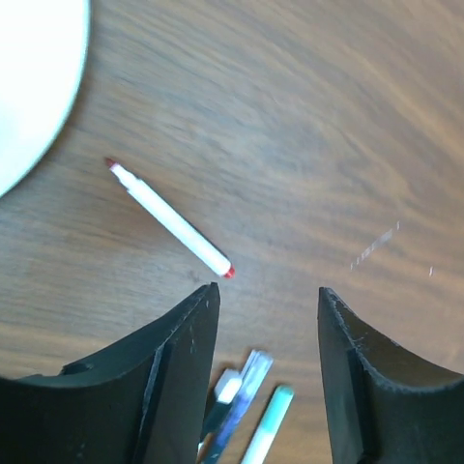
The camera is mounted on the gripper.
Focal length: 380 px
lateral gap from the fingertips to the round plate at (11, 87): Left 10.3 cm
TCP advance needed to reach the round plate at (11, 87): 6.5 cm
